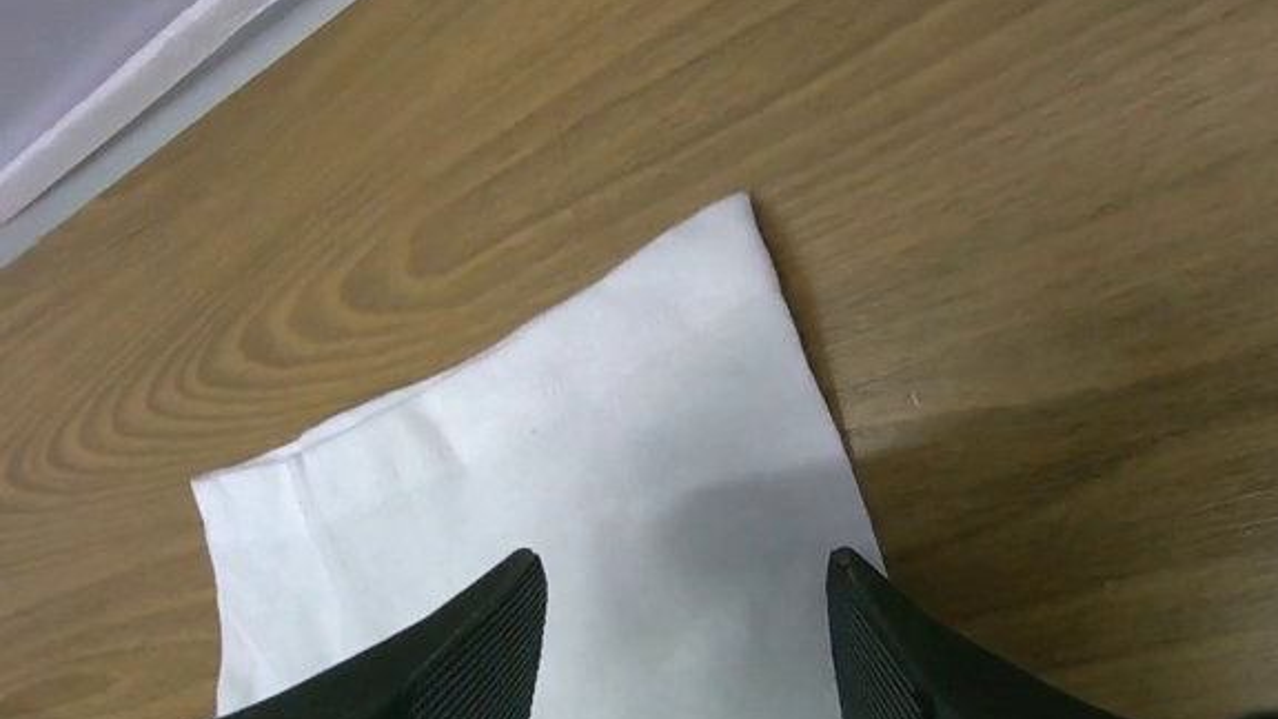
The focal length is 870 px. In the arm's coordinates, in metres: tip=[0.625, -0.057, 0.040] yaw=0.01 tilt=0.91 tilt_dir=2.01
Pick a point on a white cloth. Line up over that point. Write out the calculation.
White cloth: pixel (644, 438)
Spot straight below the gripper: (729, 550)
Gap right in the image ≈ -0.018 m
Gap up in the image ≈ 0.021 m
Image right, in the arm's axes = (cos(yaw), sin(yaw)) = (cos(0.01), sin(0.01)) = (1.000, 0.010)
Image up, in the arm's axes = (-sin(yaw), cos(yaw)) = (-0.010, 1.000)
Move = gap right * image right + gap up * image up = -0.018 * (1.000, 0.010) + 0.021 * (-0.010, 1.000) = (-0.018, 0.021) m
Target = tip + move = (0.625, -0.057) + (-0.018, 0.021) = (0.607, -0.036) m
Length of the move = sqrt((-0.018)^2 + 0.021^2) = 0.028 m
Already lined up (within 0.02 m)? 0.028 >= 0.02, so no
